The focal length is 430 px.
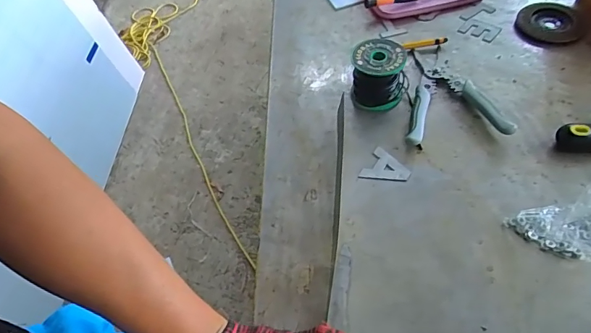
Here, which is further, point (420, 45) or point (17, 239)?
point (420, 45)

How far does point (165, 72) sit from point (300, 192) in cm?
150.4

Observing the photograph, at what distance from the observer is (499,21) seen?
68.7 cm

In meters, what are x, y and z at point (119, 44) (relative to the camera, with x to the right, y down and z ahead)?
(-0.704, -0.489, 1.723)

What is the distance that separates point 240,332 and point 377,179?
0.239m

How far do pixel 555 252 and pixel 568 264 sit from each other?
0.016m

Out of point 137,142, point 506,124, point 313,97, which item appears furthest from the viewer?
point 137,142

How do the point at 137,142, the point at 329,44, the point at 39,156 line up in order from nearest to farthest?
1. the point at 39,156
2. the point at 329,44
3. the point at 137,142

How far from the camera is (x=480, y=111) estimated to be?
55.1 centimetres

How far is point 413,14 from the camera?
71.1 cm

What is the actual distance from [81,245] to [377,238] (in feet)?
0.956

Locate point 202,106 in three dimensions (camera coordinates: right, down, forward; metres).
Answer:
(-0.377, -0.245, 1.741)

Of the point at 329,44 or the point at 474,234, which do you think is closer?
the point at 474,234

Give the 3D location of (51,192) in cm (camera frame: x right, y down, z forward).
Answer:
(-17.3, 1.8, 30.6)

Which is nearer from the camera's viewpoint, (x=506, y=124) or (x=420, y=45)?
(x=506, y=124)

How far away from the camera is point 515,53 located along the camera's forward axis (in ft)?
2.086

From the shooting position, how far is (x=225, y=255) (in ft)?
4.345

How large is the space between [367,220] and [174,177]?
118.2 centimetres

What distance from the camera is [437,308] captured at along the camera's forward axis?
417 mm

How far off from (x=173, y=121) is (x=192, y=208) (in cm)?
44.6

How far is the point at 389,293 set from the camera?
43.2cm

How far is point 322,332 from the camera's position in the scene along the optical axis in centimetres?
36.0

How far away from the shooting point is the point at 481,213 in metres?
0.475
